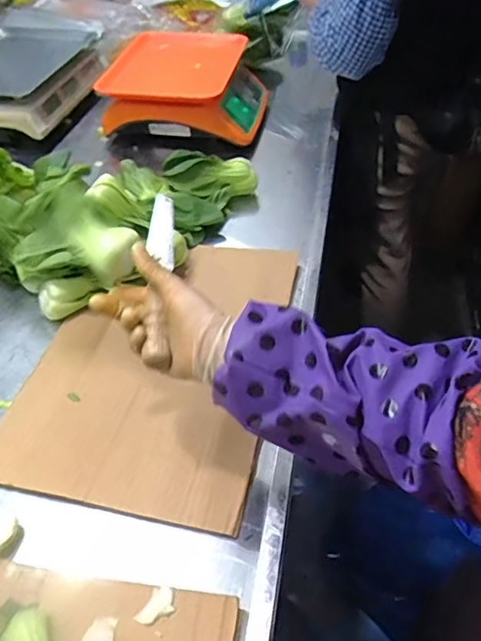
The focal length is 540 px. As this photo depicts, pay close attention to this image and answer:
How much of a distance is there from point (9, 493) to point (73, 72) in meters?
0.822

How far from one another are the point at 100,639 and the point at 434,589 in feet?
2.290

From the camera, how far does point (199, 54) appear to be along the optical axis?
98.8cm

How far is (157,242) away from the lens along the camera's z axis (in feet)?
1.726

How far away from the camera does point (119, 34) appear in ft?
3.931

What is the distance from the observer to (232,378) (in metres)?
0.404

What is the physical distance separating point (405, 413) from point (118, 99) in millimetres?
786

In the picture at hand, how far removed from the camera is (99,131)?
100.2 centimetres

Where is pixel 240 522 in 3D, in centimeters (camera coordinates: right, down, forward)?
(0.0, 19.2, 51.8)

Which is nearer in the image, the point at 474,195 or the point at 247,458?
the point at 247,458

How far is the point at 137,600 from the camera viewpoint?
463 millimetres

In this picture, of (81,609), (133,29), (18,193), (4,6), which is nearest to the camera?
(81,609)

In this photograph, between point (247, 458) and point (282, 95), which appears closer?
point (247, 458)

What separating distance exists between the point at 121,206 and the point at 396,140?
556mm

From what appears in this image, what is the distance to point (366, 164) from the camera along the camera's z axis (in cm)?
103.6

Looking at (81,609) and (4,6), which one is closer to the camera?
(81,609)

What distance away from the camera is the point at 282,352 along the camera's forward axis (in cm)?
40.6

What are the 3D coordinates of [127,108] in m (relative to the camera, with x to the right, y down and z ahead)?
(-0.199, -0.376, 0.941)

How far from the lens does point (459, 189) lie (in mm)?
1284

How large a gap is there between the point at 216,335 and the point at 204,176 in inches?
19.20

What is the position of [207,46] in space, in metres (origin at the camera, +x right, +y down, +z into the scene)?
(-0.064, -0.527, 1.014)

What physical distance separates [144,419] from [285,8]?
0.893m

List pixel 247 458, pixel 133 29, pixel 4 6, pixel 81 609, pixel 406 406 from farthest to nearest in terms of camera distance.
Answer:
pixel 4 6, pixel 133 29, pixel 247 458, pixel 81 609, pixel 406 406
